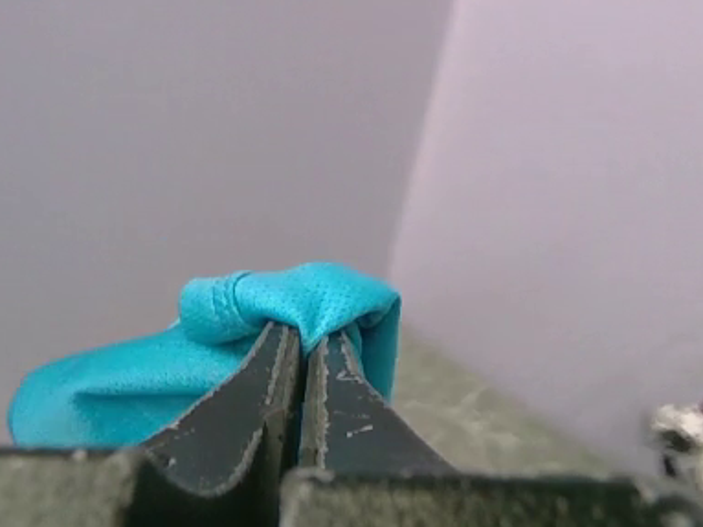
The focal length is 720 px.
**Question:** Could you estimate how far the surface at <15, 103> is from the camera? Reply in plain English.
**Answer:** The distance from the camera to the surface at <15, 103> is 51.9 centimetres.

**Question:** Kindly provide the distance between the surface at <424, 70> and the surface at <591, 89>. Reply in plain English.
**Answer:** The Euclidean distance from the surface at <424, 70> to the surface at <591, 89> measures 21.4 centimetres.

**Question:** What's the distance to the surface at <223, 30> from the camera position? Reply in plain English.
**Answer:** The range from the camera to the surface at <223, 30> is 63.7 centimetres.

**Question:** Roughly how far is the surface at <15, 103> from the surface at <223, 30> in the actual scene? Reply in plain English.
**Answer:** Measured point to point, the surface at <15, 103> and the surface at <223, 30> are 19.9 centimetres apart.

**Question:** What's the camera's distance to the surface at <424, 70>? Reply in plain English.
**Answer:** Seen from the camera, the surface at <424, 70> lies at a depth of 93.6 centimetres.

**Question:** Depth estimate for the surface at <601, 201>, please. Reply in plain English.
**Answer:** Measured from the camera, the surface at <601, 201> is 88.5 centimetres away.

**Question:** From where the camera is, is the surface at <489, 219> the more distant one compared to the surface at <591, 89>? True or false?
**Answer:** true

